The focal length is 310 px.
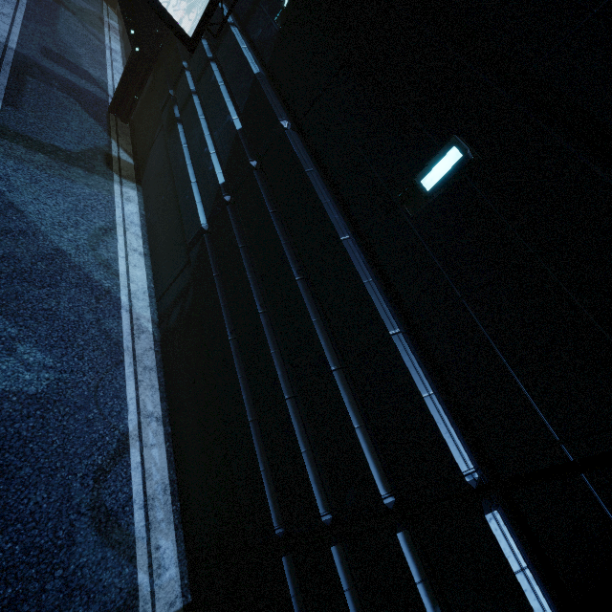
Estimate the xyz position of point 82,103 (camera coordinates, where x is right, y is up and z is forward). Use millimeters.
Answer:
(-8209, 7436, 11250)

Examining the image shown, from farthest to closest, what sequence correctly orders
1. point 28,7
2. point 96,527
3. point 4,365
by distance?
point 28,7 > point 4,365 > point 96,527

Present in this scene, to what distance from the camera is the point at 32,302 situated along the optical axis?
6.51 m

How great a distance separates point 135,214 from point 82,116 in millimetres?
4542

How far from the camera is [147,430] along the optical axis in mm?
6664

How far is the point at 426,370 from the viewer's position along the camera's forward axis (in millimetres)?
3443

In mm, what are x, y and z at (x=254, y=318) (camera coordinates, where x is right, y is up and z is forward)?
(-873, -220, 5219)

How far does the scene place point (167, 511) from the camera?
6105 mm

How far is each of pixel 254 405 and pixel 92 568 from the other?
3.69m

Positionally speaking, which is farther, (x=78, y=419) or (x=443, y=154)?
(x=78, y=419)

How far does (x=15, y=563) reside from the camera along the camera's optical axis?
447 centimetres

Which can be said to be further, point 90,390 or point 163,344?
point 163,344

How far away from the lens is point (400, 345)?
11.4 feet

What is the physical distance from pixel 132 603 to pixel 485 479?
602 centimetres

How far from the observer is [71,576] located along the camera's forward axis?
477 cm

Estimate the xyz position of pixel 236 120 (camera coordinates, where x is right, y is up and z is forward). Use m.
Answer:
(-1.52, 4.09, 6.73)

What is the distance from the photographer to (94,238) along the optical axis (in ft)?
27.6

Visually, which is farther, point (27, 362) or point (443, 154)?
point (27, 362)

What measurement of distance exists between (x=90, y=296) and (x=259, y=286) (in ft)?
15.9

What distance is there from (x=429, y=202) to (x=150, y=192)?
31.6 ft

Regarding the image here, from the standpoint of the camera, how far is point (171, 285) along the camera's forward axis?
8203mm

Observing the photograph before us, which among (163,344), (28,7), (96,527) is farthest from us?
(28,7)

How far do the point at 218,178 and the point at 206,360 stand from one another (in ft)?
13.1
